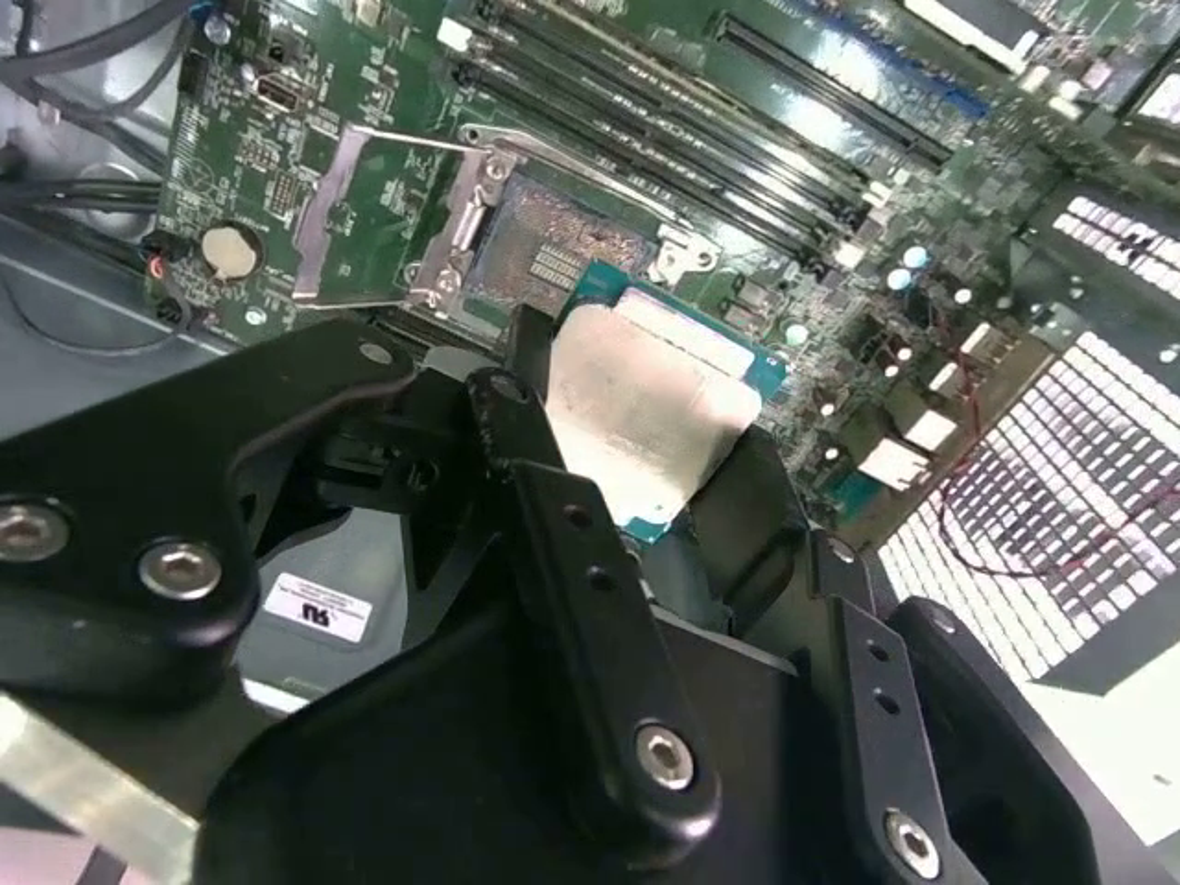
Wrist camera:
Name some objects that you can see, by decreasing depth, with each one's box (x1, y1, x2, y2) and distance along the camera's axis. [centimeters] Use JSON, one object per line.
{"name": "black cable", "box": [0, 205, 146, 277], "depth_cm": 29.7}
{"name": "black cable", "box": [22, 194, 159, 216], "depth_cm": 28.0}
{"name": "black cable", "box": [0, 179, 160, 201], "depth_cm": 27.3}
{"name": "black cable", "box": [37, 20, 195, 125], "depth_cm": 26.5}
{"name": "black cable", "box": [6, 81, 166, 171], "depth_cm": 25.9}
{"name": "green motherboard", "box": [159, 0, 1180, 498], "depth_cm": 25.7}
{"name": "black cable", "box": [0, 267, 194, 358], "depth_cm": 25.3}
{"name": "black cable", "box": [937, 472, 1180, 579], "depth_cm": 21.1}

